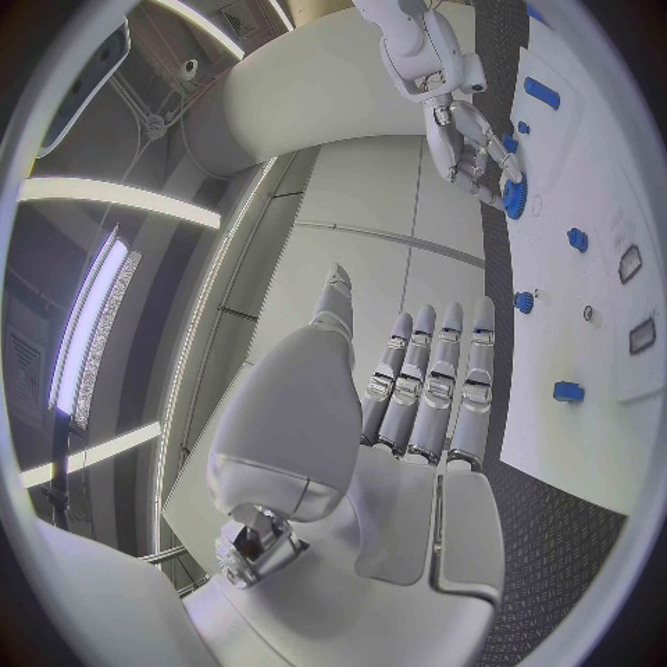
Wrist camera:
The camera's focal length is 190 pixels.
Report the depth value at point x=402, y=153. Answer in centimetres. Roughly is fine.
~109 centimetres
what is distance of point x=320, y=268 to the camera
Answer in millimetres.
~1128 millimetres
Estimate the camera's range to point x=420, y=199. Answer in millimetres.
~1005 millimetres
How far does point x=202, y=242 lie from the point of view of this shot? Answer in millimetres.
~1635 millimetres
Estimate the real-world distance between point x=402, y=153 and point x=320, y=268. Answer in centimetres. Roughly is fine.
~94 centimetres
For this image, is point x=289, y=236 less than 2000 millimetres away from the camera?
yes
